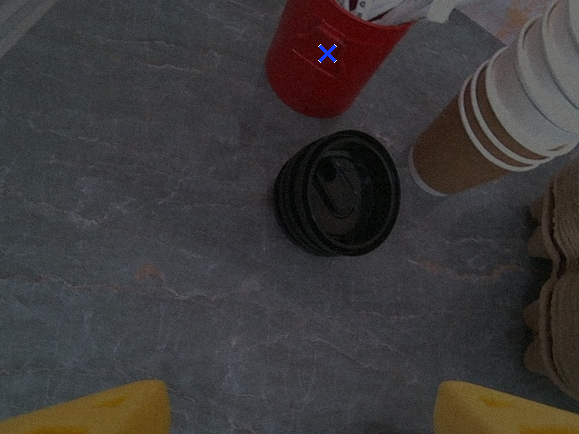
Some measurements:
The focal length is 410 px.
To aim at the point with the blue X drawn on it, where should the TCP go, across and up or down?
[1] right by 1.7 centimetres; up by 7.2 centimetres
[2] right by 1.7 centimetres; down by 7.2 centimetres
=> [1] right by 1.7 centimetres; up by 7.2 centimetres
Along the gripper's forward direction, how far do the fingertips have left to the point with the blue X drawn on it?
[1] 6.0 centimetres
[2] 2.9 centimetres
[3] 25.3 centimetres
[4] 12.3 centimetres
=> [3] 25.3 centimetres
